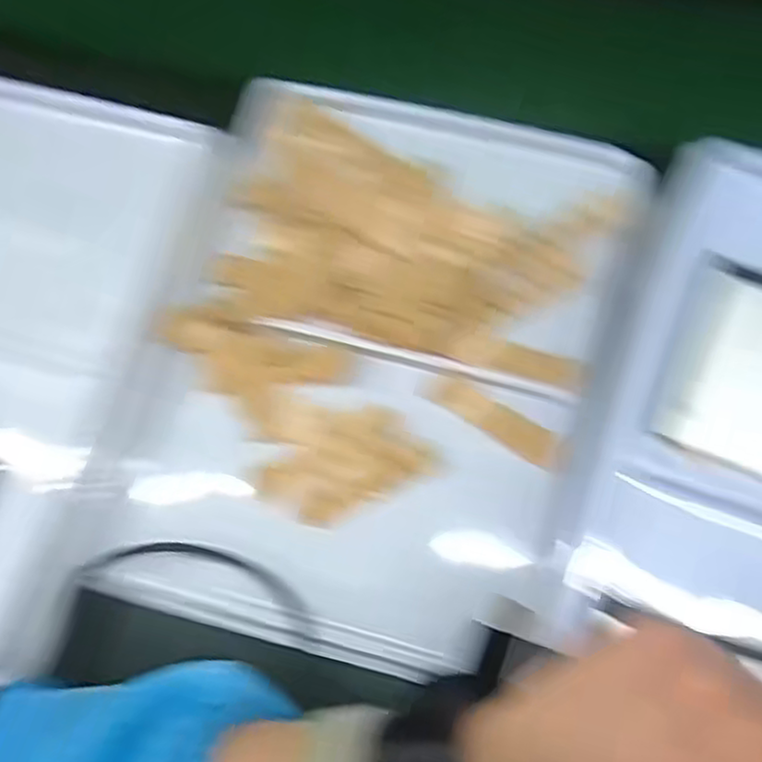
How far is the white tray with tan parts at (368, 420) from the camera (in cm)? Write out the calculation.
Opposite edges: (452, 110), (280, 649)
Actual size ≈ 31.9 cm
Apparent size = √((452 - 280)² + (649 - 110)²) = 566 px
Focal length ≈ 730 px
Distance from the camera = focal length × actual size / apparent size = 730 × 31.9 / 566 = 41.1 cm
